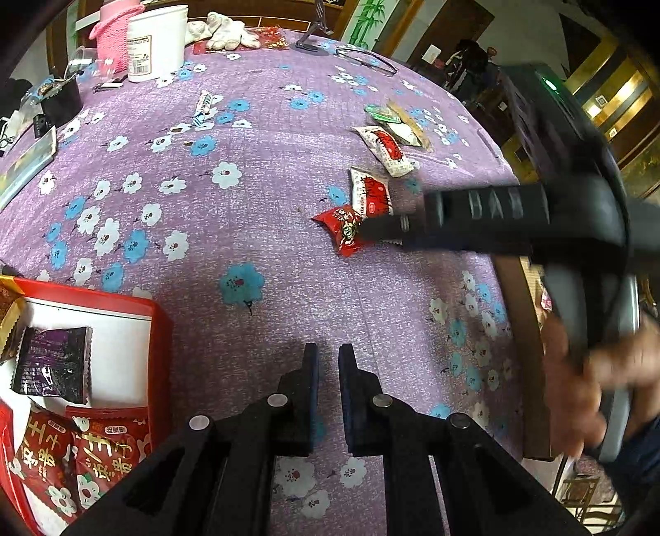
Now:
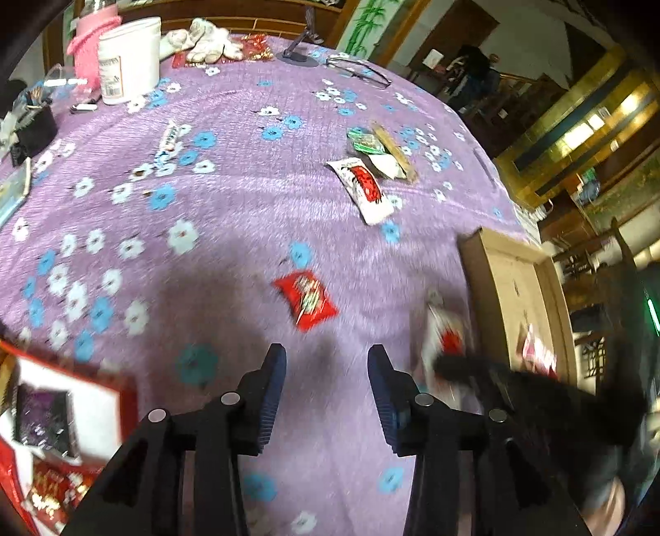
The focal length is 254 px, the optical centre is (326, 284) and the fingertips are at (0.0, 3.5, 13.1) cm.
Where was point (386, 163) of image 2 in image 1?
[403, 131]
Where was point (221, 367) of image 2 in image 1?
[267, 287]
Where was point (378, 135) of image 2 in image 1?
[393, 109]
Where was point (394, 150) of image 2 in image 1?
[409, 121]
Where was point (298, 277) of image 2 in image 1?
[338, 209]
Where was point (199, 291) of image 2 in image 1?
[243, 219]
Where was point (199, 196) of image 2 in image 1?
[240, 145]
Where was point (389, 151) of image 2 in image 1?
[404, 122]
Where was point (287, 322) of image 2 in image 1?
[330, 247]
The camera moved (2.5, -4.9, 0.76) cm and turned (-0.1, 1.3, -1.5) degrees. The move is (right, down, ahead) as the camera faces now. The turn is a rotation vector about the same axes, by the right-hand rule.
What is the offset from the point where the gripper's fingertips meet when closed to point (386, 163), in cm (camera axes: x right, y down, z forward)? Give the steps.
Same point in image 1: (403, 131)
Lens distortion: too large to triangulate
Depth ≈ 23.4 cm
Right of the camera ≈ 6.2 cm
Down from the camera ≈ -12.4 cm
From the fingertips = (right, down, depth) − fingertips = (6.2, -12.4, 23.4) − (0.0, 3.5, 13.1) = (6.2, -15.9, 10.3) cm
Between the fingers? no
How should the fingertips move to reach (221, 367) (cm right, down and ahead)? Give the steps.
Same point in image 1: (267, 287)
Lens distortion: too large to triangulate
Depth ≈ 13.7 cm
Right of the camera ≈ -6.3 cm
Down from the camera ≈ 5.0 cm
From the fingertips = (right, down, depth) − fingertips = (-6.3, 5.0, 13.7) − (0.0, 3.5, 13.1) = (-6.3, 1.5, 0.6) cm
Between the fingers? no
